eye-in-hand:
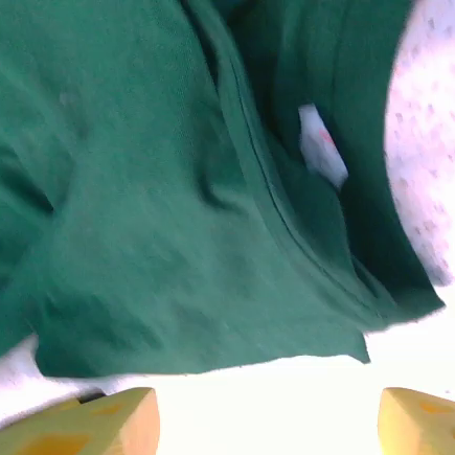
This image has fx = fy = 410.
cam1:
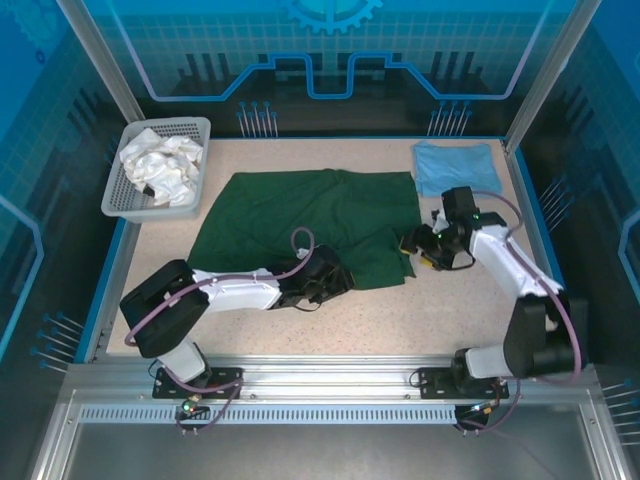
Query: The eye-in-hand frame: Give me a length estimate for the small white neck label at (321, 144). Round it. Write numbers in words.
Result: Three centimetres
